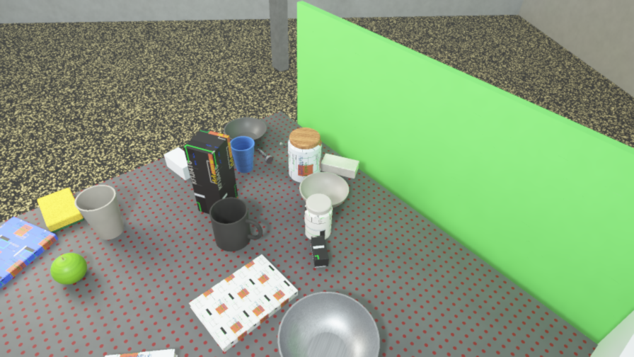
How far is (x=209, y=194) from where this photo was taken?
0.929m

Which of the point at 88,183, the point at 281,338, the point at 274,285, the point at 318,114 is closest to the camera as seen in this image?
the point at 281,338

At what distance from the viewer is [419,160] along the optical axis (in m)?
1.042

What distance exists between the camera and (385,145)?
1125 mm

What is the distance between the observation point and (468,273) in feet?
2.863

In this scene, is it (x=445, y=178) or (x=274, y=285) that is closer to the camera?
(x=274, y=285)

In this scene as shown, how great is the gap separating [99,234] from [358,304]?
23.73 inches

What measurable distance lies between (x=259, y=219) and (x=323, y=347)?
356mm

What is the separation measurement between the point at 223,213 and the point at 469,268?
57.1cm

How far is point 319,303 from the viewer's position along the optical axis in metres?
0.766

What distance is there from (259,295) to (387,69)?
0.623 metres

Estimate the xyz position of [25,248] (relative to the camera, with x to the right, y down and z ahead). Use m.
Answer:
(-0.639, 0.155, 0.868)

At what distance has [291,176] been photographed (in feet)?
3.548

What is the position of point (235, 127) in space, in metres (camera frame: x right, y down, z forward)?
(-0.252, -0.157, 1.230)

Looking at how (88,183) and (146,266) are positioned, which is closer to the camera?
(146,266)

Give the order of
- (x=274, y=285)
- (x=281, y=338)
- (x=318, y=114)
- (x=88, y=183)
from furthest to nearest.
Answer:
(x=88, y=183) > (x=318, y=114) > (x=274, y=285) > (x=281, y=338)

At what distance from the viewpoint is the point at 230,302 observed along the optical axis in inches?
30.99

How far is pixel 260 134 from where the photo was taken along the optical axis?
1.219 meters

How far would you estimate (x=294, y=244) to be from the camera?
920 millimetres

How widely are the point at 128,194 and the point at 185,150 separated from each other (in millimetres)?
280

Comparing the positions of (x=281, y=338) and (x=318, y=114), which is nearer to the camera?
(x=281, y=338)

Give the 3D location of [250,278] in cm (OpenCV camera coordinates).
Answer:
(-14.0, 20.9, 83.0)

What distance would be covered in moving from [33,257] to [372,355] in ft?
2.461
